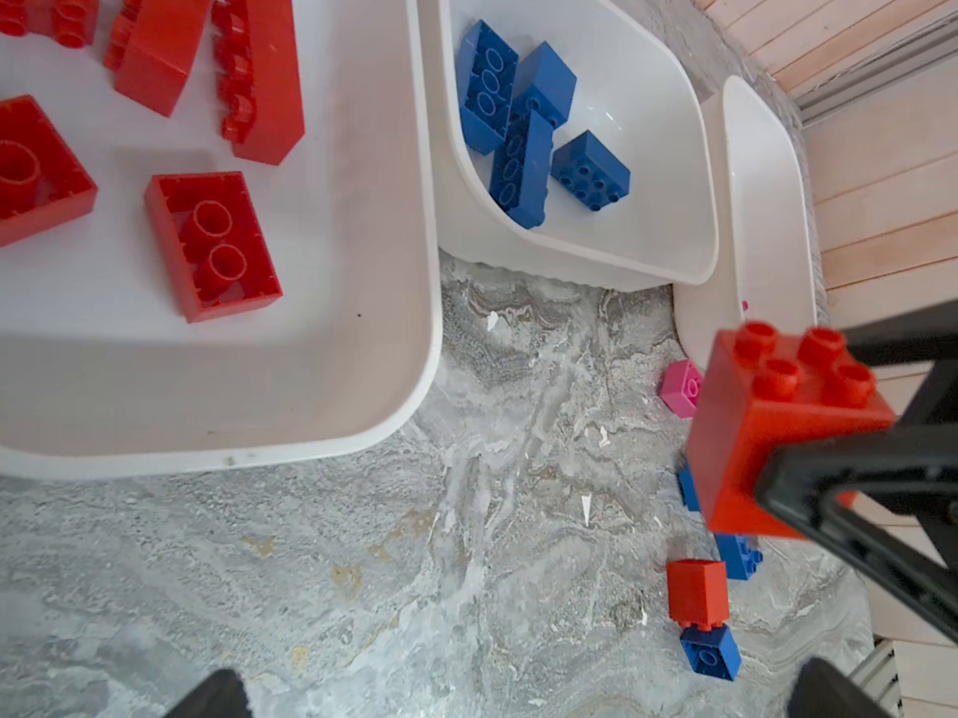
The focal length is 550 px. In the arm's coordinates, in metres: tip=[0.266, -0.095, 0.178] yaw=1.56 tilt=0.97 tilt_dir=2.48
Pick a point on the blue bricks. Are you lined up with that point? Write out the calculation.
Blue bricks: at (519, 126)
Where the gripper would land if it went straight down: (223, 608)
Error right in the image ≈ 0.127 m
Error up in the image ≈ 0.249 m
Image right, in the arm's axes = (cos(yaw), sin(yaw)) = (cos(1.56), sin(1.56)) = (0.011, 1.000)
Image up, in the arm's axes = (-sin(yaw), cos(yaw)) = (-1.000, 0.011)
Move = error right * image right + error up * image up = 0.127 * (0.011, 1.000) + 0.249 * (-1.000, 0.011) = (-0.248, 0.130) m
New position = tip + move = (0.266, -0.095) + (-0.248, 0.130) = (0.018, 0.035) m
Length of the move = sqrt((-0.248)^2 + 0.130^2) = 0.280 m
Lined up (within 0.02 m)? 0.280 >= 0.02, so no
